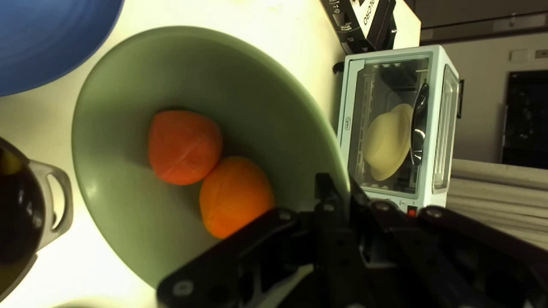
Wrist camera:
- What's the camera depth reading for the spot at column 519, row 32? Measure in m.
- The spot at column 519, row 32 sits 2.766 meters from the camera.
- How far from the camera would you say the spot at column 252, row 75 is? Measure in m.
- From the lens, the spot at column 252, row 75 is about 0.153 meters away.
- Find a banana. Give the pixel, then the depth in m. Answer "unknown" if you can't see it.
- unknown
